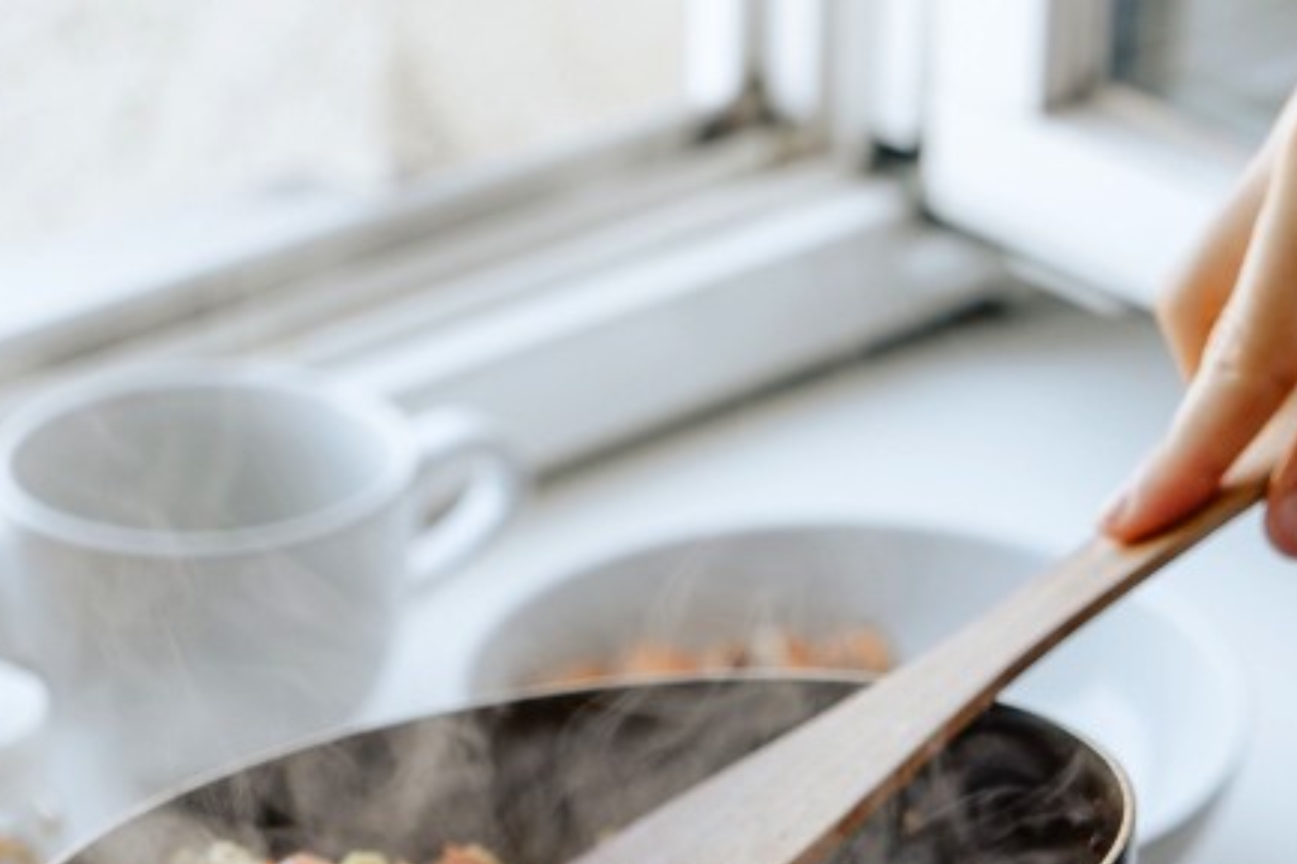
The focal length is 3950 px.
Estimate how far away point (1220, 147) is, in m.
1.084
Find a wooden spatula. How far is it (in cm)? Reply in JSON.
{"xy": [844, 766], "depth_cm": 75.4}
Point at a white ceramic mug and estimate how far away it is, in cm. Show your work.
Position in the image: (228, 548)
Edge pixels: (19, 608), (521, 464)
Size in the image = √((521 - 19)² + (608 - 464)²) = 522 px
Actual size ≈ 12.0 cm
Distance from the camera = focal length × actual size / size in the image = 3950 × 12.0 / 522 = 90.8 cm
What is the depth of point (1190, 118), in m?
1.098
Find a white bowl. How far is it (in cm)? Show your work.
Position in the image: (912, 602)
Edge pixels: (536, 584), (1247, 704)
Size in the image = √((1247 - 536)² + (704 - 584)²) = 721 px
Actual size ≈ 17.5 cm
Distance from the camera = focal length × actual size / size in the image = 3950 × 17.5 / 721 = 95.9 cm
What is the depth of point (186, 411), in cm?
94.9
